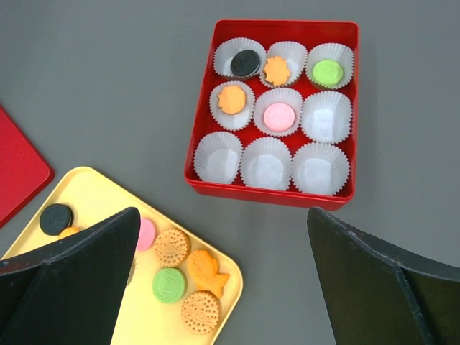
does the tan dotted cookie at column 200, row 313 fall within 20 in of gripper tips
1: No 2: Yes
2
Say whether the arm needs to shift left or right to align with the fish-shaped orange cookie at column 203, row 267.
1: right 2: left
2
Where's the pink cookie at column 278, row 115 relative to the claw, left or right?
1: right 2: left
1
To grab the red box at column 309, row 32, do I steer left or right?
1: right 2: left
1
How far do the fingertips need to slide left or right to match up with the yellow tray at column 147, row 321?
1: right: 3.9 in 2: left: 3.9 in
2
